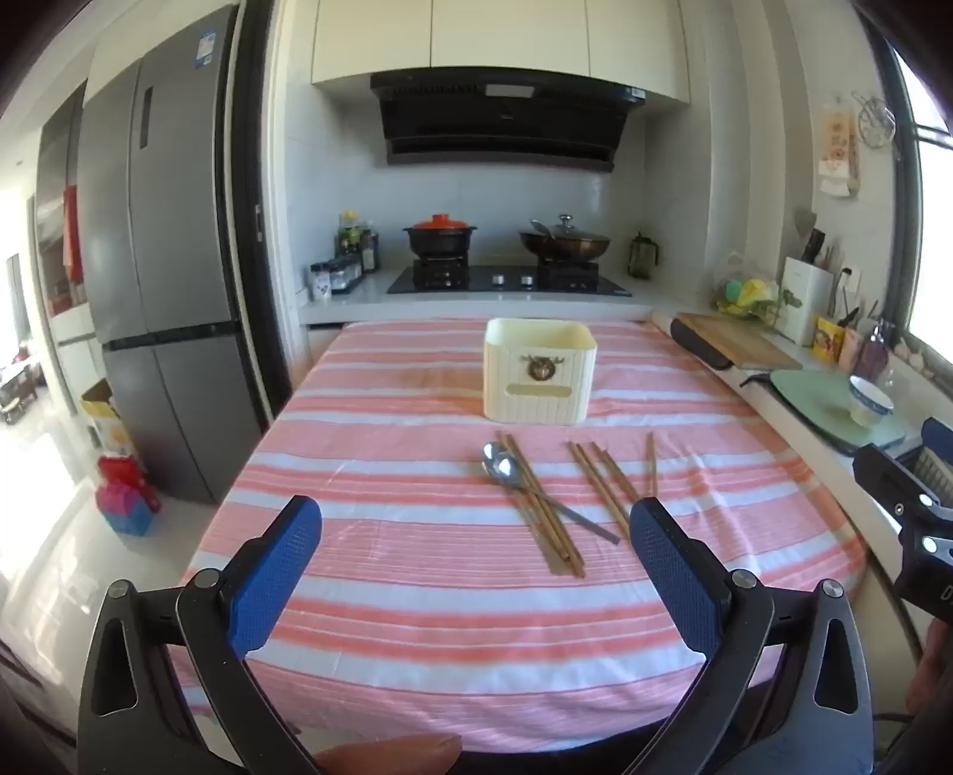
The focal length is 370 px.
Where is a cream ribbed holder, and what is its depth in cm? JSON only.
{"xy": [537, 364], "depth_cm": 50.3}
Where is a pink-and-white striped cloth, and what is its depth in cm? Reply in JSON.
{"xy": [428, 614], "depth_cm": 28.4}
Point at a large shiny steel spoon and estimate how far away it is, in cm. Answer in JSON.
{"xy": [501, 464], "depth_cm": 43.0}
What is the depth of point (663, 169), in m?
1.102
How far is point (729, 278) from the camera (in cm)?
92.2
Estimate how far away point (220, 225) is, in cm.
74.3
